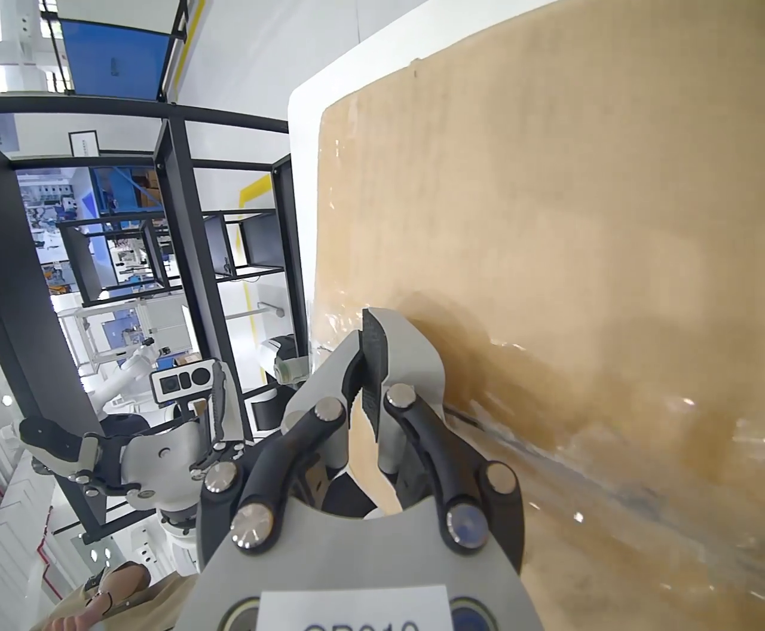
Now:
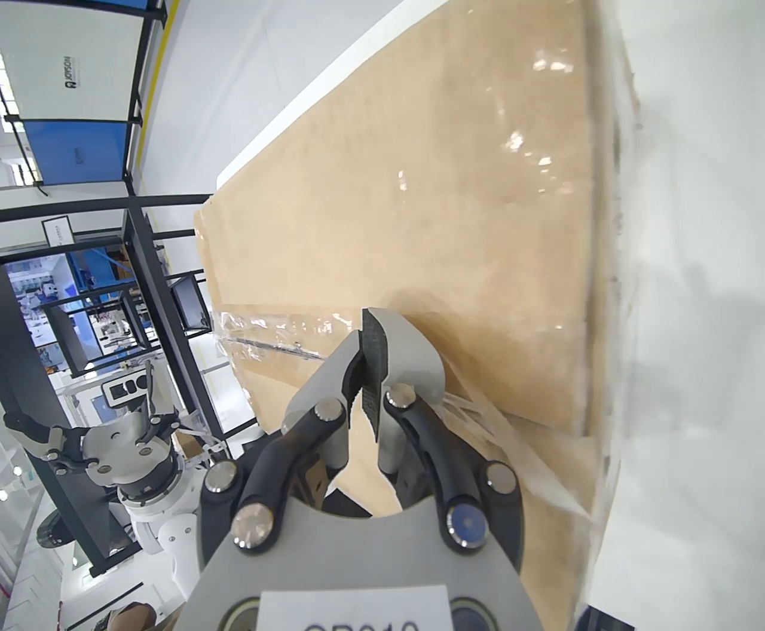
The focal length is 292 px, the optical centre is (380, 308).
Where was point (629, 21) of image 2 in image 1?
out of view
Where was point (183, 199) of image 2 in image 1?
[237, 121]
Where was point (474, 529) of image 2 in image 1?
on the gripper
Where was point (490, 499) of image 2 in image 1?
on the gripper
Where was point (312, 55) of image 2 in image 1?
out of view
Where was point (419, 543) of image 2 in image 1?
on the gripper
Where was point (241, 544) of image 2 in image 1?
on the gripper
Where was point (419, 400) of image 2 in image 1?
on the gripper
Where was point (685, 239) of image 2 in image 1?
out of view
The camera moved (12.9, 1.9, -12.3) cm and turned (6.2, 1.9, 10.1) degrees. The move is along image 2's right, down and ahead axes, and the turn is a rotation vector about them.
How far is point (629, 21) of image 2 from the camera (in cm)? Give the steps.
In image 1: out of view, so can't triangulate
Depth ~ 14.6 cm
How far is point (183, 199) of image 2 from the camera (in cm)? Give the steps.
In image 1: (237, 121)
Lens distortion: too large to triangulate
Depth ~ 68.2 cm
